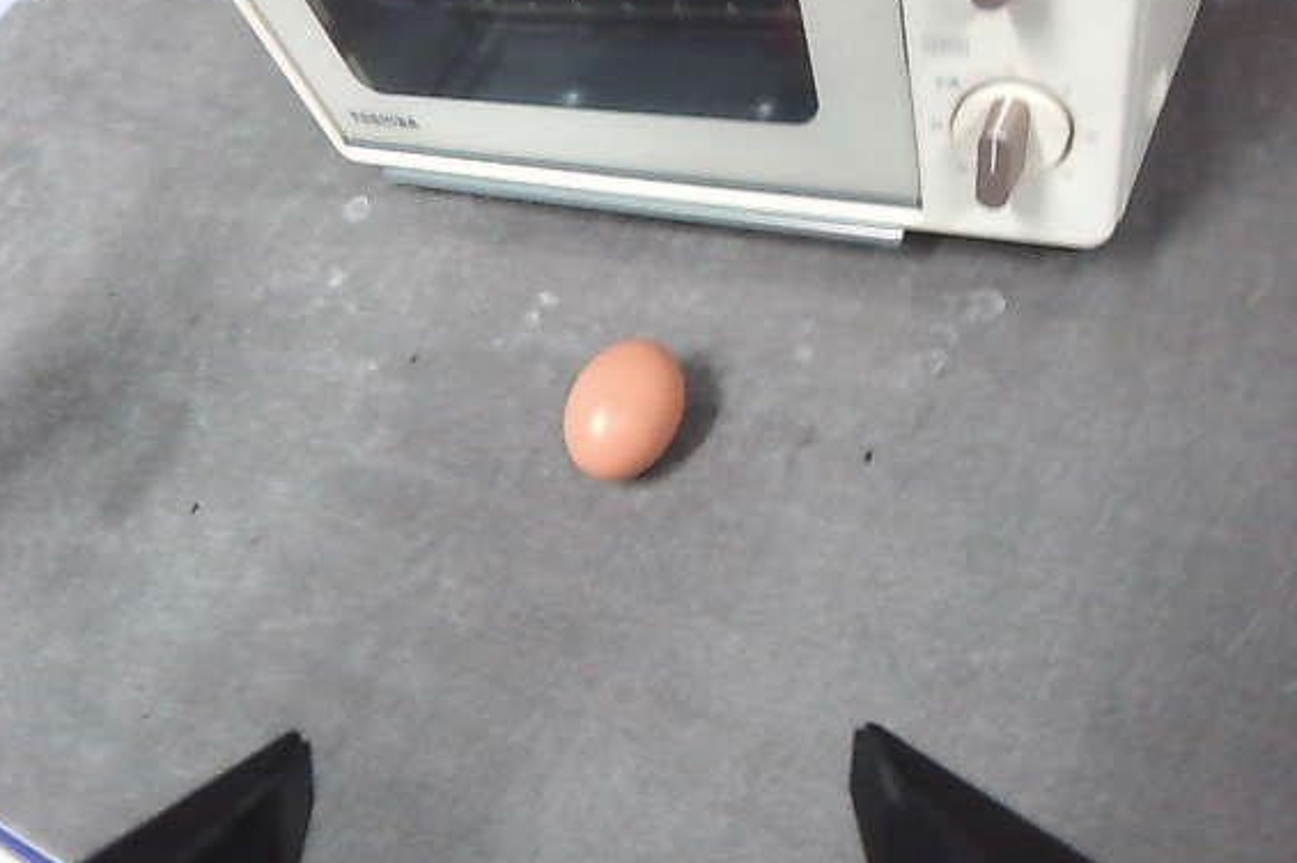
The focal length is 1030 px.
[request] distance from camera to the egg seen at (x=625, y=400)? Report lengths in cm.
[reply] ~38.5 cm
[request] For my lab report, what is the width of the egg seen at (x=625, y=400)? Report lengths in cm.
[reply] ~4.4 cm
